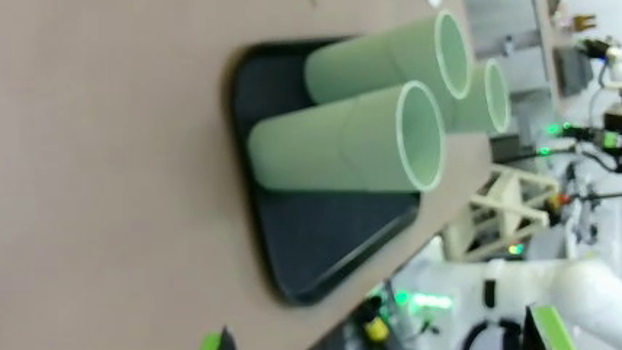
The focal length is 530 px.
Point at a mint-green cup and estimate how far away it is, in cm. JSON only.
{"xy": [377, 141], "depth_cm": 39.0}
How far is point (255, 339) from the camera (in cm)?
45.5
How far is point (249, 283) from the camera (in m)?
0.459
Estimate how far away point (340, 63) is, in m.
0.530
